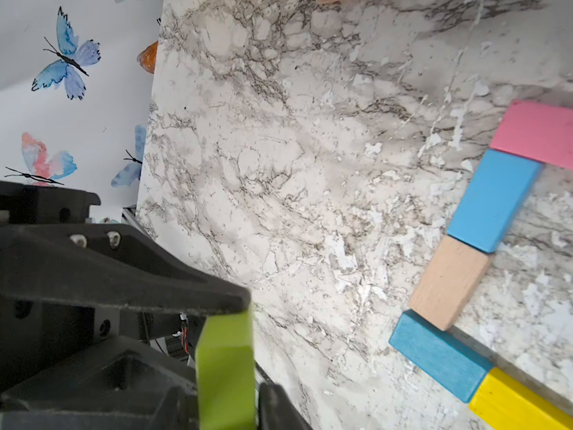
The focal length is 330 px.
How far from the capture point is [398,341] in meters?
0.289

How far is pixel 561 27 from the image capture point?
237 millimetres

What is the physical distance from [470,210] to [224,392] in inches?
8.80

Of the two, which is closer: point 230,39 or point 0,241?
point 0,241

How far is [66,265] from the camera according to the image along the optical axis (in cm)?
8.8

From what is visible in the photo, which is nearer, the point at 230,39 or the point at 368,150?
the point at 368,150

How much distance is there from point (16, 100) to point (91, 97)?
5.00 inches

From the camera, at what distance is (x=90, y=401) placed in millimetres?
99

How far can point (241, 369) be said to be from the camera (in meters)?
0.084

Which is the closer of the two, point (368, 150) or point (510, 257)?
point (510, 257)

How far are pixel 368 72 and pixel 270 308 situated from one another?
254 millimetres

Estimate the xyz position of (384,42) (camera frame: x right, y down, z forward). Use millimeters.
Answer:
(78, -135, 305)

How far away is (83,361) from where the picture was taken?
0.381 ft

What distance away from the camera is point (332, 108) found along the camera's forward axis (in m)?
0.341

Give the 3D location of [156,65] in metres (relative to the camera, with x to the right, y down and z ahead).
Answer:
(-0.241, -0.258, 0.582)

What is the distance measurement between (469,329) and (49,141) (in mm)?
671

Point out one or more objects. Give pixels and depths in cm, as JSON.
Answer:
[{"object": "yellow block", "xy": [543, 429], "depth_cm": 23.5}, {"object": "pink block", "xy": [572, 140], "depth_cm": 22.3}, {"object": "teal block", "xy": [440, 355], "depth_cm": 27.0}, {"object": "tan block", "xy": [450, 283], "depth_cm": 26.5}]

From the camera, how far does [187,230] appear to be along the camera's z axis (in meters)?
0.526
